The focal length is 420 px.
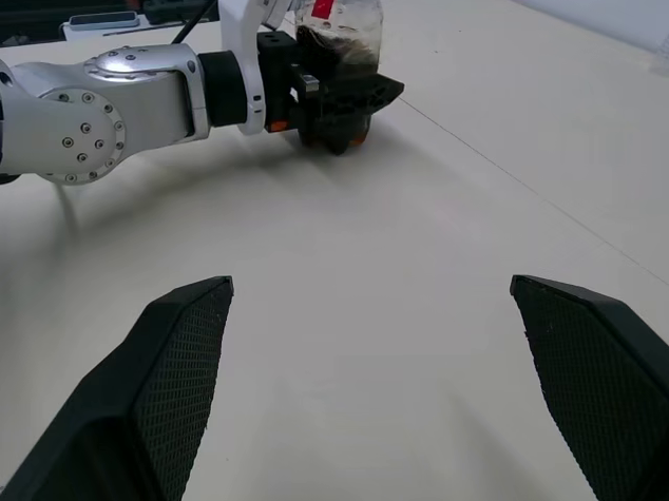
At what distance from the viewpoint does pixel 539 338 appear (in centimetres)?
9.1

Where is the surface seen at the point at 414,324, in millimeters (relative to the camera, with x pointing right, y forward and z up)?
(44, 232, -41)

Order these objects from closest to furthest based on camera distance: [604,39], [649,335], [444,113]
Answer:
[649,335]
[444,113]
[604,39]

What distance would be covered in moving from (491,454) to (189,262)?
0.195 m

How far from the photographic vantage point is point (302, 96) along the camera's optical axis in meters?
0.285

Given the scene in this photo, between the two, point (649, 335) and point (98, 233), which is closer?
point (649, 335)

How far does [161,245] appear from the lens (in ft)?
0.882

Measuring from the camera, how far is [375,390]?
0.204 metres

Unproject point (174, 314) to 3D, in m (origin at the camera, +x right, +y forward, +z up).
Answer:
(-0.028, 0.072, -0.011)

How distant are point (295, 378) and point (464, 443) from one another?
83 millimetres

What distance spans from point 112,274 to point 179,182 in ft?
0.299

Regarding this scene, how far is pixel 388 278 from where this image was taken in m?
0.255

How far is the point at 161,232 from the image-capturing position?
0.907 feet

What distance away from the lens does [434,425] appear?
19.1 cm

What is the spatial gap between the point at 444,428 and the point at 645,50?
61.4cm

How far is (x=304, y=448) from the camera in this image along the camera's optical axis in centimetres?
18.0

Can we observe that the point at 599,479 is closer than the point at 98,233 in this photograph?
Yes

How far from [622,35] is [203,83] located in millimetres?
596

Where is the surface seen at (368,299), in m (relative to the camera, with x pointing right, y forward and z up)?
(0.020, 0.243, -0.028)

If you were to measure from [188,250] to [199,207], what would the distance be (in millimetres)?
42

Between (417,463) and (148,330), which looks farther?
(417,463)

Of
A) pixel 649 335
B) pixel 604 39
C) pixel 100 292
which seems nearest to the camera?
pixel 649 335

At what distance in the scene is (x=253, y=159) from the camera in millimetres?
336
